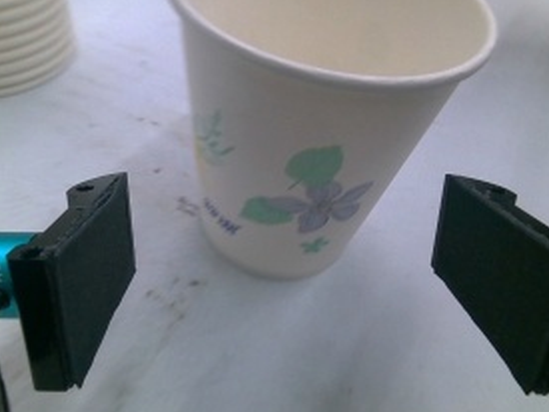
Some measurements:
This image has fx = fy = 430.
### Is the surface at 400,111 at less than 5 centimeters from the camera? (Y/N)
N

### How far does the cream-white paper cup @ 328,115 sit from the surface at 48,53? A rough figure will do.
15 centimeters

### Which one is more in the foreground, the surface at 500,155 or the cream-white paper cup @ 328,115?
the cream-white paper cup @ 328,115

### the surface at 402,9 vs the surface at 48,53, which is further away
the surface at 48,53

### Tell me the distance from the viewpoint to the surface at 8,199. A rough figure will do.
14 centimeters

